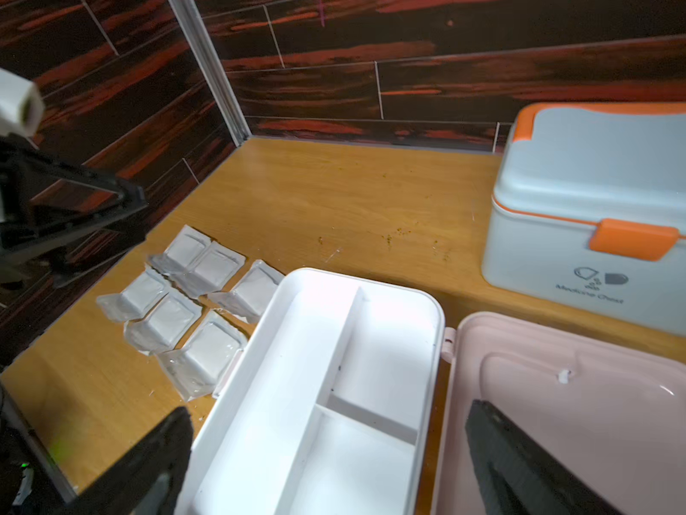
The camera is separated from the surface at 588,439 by 20.2 cm.
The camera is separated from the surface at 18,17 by 43.3 cm.
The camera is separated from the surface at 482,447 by 9.6 cm.
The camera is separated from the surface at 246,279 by 46.9 cm.
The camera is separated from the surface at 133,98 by 60.2 cm.
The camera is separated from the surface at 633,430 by 20.1 cm.
